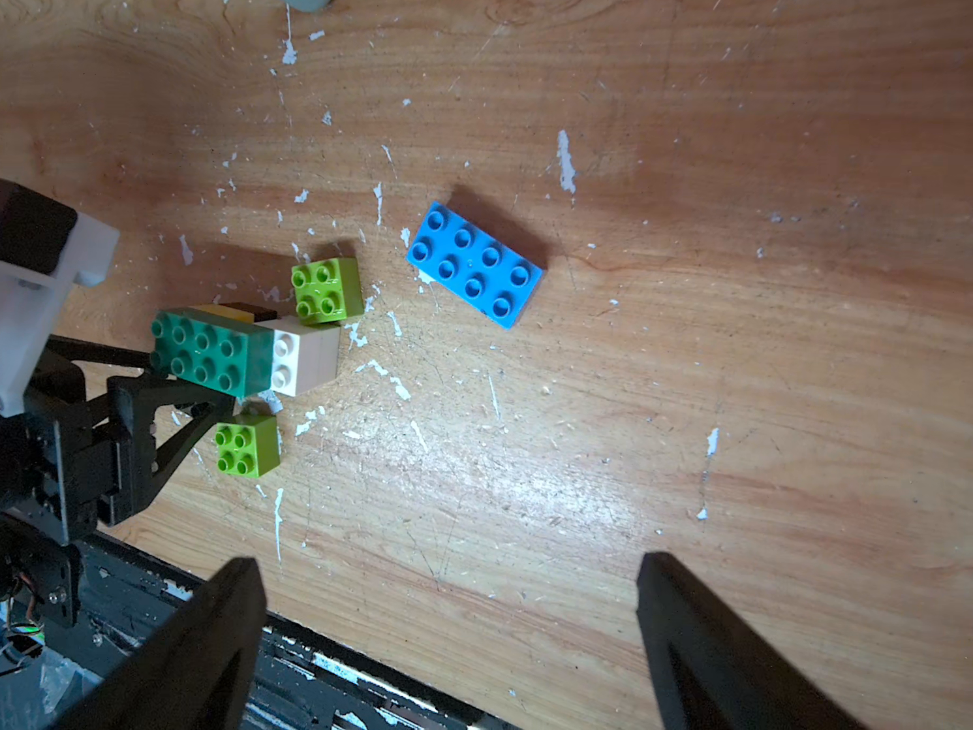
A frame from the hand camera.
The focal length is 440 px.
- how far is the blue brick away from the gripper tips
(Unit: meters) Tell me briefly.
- My estimate: 0.147 m.
